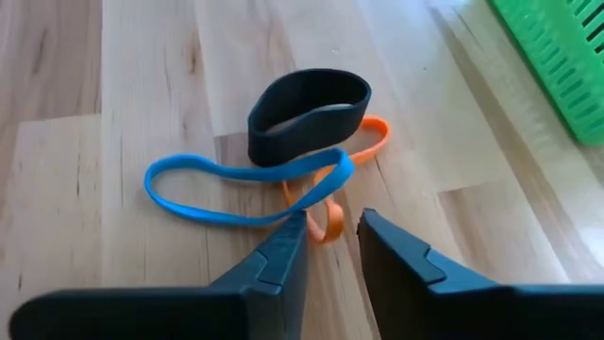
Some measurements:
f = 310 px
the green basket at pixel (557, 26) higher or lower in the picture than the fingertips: higher
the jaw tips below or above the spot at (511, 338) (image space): above
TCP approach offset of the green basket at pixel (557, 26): 3 in
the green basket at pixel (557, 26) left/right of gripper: right
